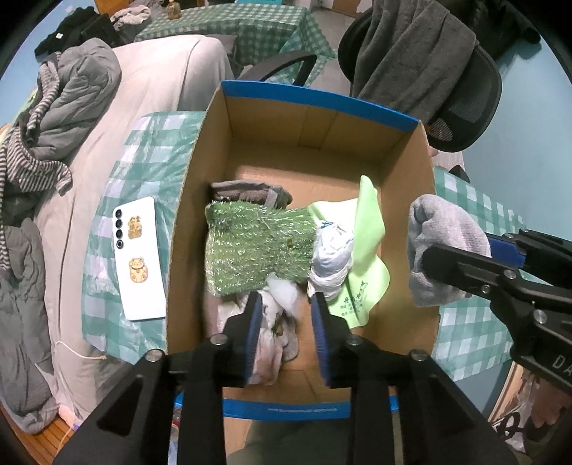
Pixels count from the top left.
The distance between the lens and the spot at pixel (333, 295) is 23.8 centimeters.
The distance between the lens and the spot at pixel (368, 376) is 6.2 centimeters.
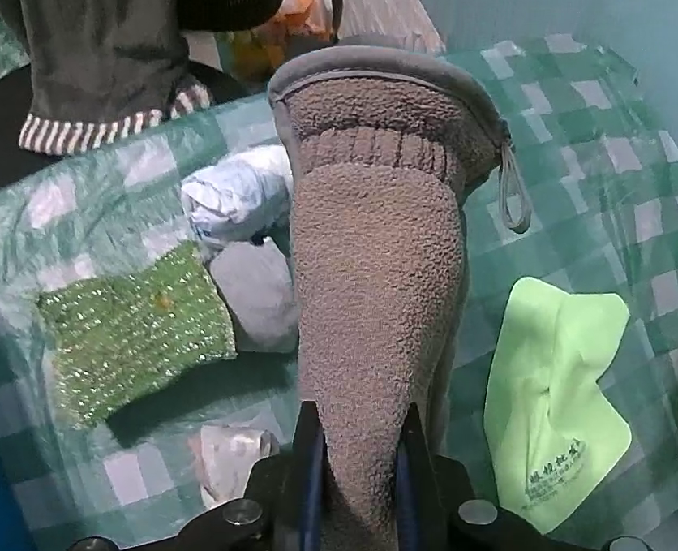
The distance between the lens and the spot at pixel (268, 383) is 27.5 centimeters.
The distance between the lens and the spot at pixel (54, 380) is 25.7 centimeters.
